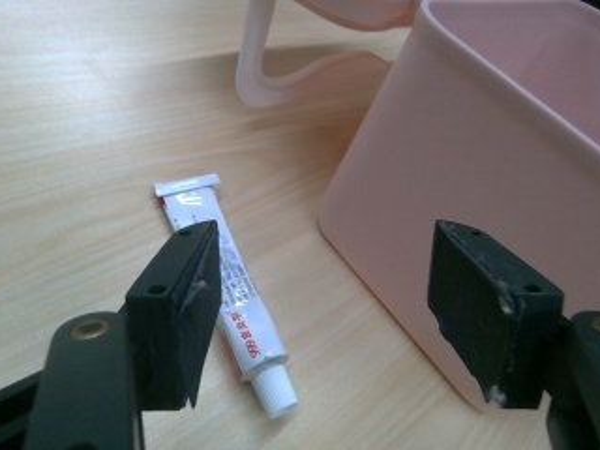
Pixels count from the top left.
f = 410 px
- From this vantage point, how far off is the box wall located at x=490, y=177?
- approximately 15.3 cm
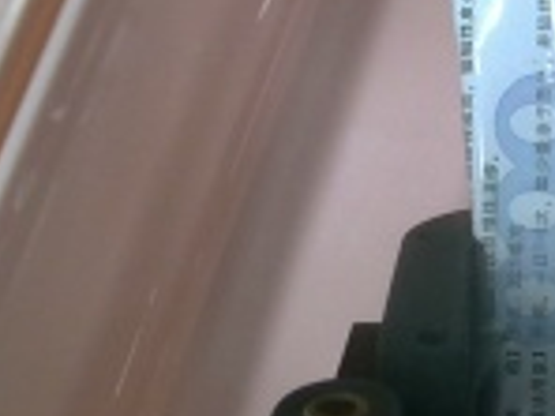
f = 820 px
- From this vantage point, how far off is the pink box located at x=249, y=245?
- approximately 27.2 cm
